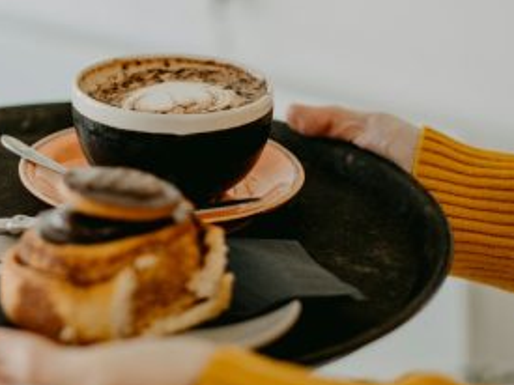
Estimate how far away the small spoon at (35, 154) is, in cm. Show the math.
Edge pixels: (0, 138), (66, 173)
Real span parallel to the image plane: about 5.2 cm
Span in pixels = sqrt((66 - 0)^2 + (173 - 138)^2) = 75 px
Focal length: about 1170 px
Depth = focal length * real span / span in pixels = 1170 * 5.2 / 75 = 81.1 cm
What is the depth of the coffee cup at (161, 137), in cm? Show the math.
Edge pixels: (73, 120), (273, 120)
Real span parallel to the image plane: about 12.7 cm
Span in pixels = 273 - 73 = 200 px
Depth = focal length * real span / span in pixels = 1170 * 12.7 / 200 = 74.3 cm
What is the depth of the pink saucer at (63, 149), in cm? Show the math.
Edge pixels: (18, 166), (304, 184)
Real span parallel to the image plane: about 19.9 cm
Span in pixels = sqrt((304 - 18)^2 + (184 - 166)^2) = 287 px
Depth = focal length * real span / span in pixels = 1170 * 19.9 / 287 = 81.1 cm
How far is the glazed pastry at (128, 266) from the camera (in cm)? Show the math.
Edge pixels: (0, 278), (231, 278)
Real span parallel to the image plane: about 12.6 cm
Span in pixels = 231 - 0 = 231 px
Depth = focal length * real span / span in pixels = 1170 * 12.6 / 231 = 63.8 cm
